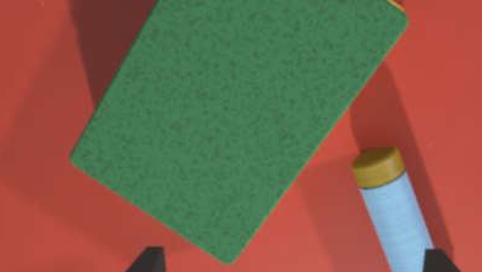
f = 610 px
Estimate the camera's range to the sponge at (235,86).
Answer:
Roughly 8 inches.
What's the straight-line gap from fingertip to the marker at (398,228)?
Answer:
Roughly 3 inches.
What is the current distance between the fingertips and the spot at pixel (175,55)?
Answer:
Roughly 3 inches.
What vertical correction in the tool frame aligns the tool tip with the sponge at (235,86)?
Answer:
Up: 1 inch.
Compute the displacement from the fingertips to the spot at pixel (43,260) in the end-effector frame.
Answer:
Left: 4 inches; down: 2 inches; forward: 3 inches.
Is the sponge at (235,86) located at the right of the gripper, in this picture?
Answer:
No.
